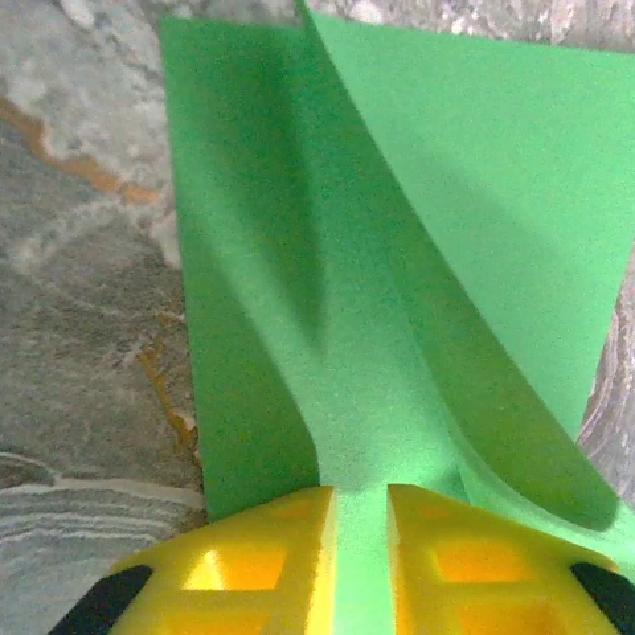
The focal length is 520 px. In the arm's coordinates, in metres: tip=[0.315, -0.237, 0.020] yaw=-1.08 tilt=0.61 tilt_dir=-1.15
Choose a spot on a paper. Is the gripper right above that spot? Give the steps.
Paper: pixel (451, 199)
Going straight down, the gripper lands at: (352, 506)
Error right in the picture ≈ 0.018 m
Error up in the picture ≈ 0.054 m
Picture right, in the arm's axes = (cos(yaw), sin(yaw)) = (cos(-1.08), sin(-1.08)) = (0.471, -0.882)
Picture up, in the arm's axes = (-sin(yaw), cos(yaw)) = (0.882, 0.471)
Move = error right × picture right + error up × picture up = 0.018 × (0.471, -0.882) + 0.054 × (0.882, 0.471) = (0.056, 0.010) m
Target = tip + move = (0.315, -0.237) + (0.056, 0.010) = (0.371, -0.227) m
Distance to move = √(0.056² + 0.010²) = 0.057 m
Lined up (within 0.02 m)? 0.057 ≥ 0.02, so no
